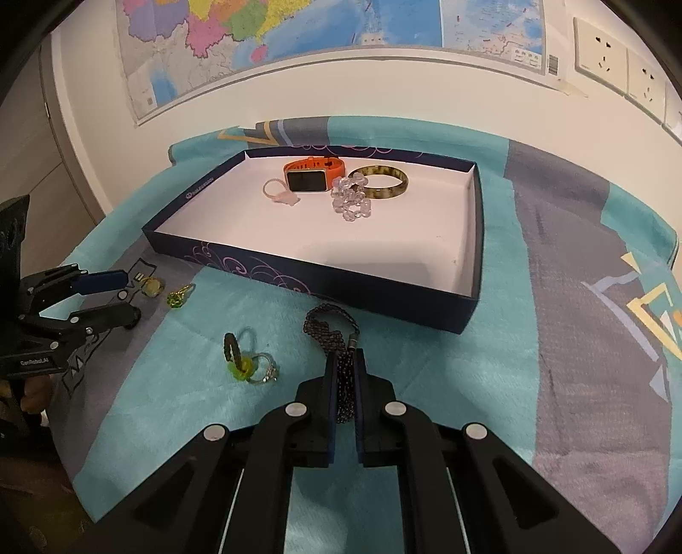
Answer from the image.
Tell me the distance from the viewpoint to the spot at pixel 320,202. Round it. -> 24 centimetres from the camera.
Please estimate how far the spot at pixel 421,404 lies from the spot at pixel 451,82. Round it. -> Roughly 36 centimetres in a straight line.
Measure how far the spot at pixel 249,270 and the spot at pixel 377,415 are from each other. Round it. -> I'd say 13 centimetres.
